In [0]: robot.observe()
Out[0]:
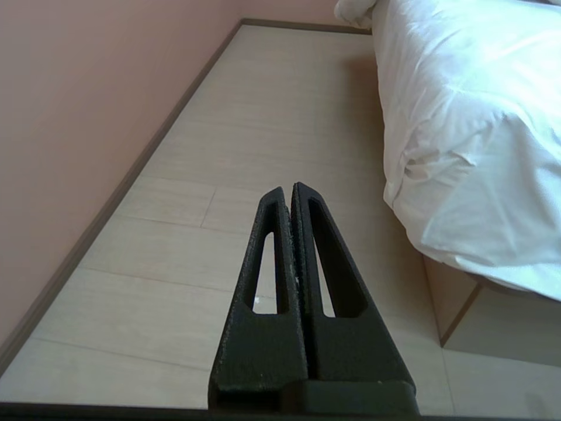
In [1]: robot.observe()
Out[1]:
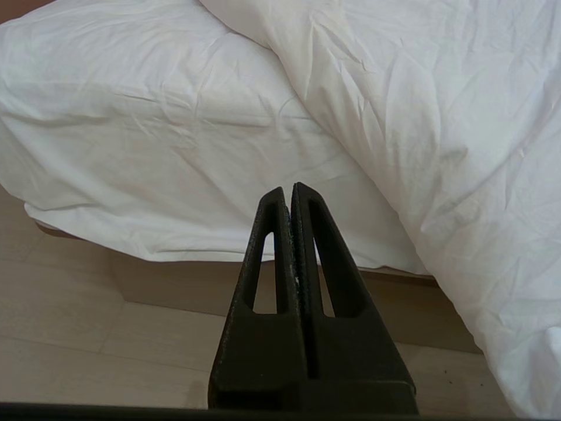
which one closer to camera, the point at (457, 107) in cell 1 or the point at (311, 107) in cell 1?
point at (457, 107) in cell 1
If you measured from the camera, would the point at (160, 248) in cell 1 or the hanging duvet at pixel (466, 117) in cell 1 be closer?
hanging duvet at pixel (466, 117) in cell 1
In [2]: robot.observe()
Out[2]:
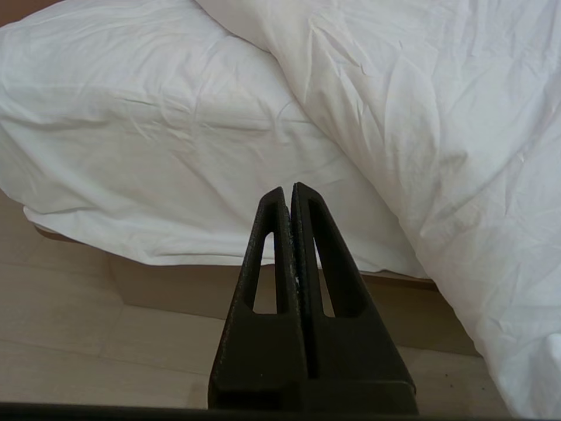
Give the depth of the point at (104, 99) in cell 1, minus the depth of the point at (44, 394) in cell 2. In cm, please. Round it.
-21
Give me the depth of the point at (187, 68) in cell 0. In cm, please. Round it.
156
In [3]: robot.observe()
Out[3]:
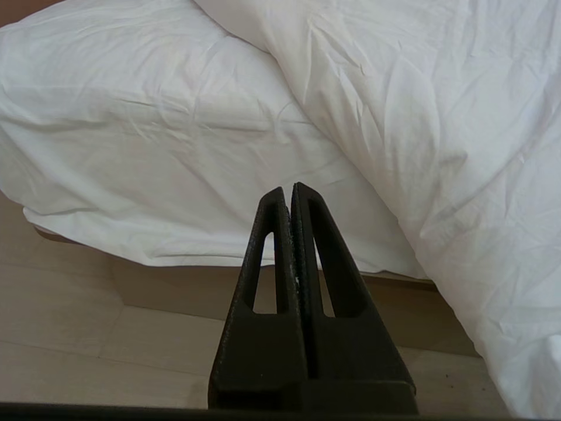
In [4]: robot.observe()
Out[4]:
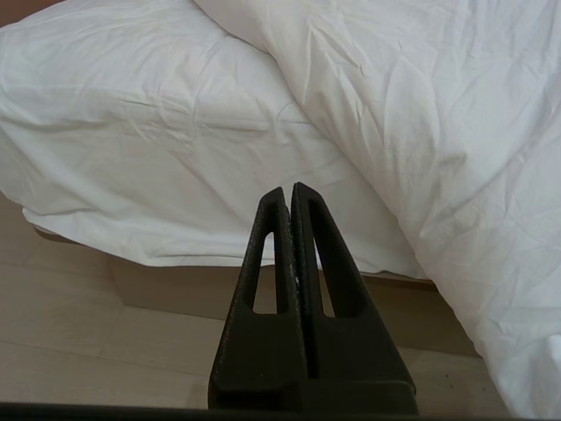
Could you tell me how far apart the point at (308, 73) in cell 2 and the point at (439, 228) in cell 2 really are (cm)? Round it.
22
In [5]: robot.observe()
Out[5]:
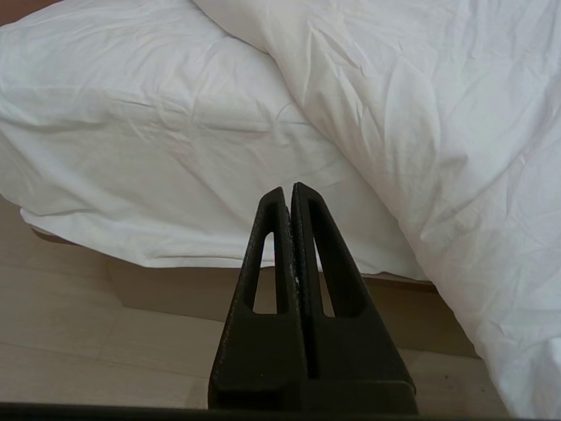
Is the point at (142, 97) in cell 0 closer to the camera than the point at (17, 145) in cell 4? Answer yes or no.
No.
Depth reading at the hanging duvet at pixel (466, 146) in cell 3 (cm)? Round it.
36
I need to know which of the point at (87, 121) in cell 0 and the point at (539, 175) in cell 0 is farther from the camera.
point at (87, 121) in cell 0
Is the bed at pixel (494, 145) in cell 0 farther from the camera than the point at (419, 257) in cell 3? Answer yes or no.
Yes.
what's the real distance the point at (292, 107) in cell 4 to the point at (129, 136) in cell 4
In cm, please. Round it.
22
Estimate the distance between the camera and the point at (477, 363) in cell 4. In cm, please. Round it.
81
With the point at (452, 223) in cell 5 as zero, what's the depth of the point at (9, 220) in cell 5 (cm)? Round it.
65
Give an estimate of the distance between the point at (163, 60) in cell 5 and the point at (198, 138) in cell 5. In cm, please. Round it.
12
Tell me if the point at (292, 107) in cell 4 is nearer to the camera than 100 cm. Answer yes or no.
Yes.
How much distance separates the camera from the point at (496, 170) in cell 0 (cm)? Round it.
50
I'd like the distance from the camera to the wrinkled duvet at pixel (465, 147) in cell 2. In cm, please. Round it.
36
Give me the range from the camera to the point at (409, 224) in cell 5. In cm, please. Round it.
41
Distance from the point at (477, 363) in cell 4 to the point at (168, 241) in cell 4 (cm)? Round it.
68
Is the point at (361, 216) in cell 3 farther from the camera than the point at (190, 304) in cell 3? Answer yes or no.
No.
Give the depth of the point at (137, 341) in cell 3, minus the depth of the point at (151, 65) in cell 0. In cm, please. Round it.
-44
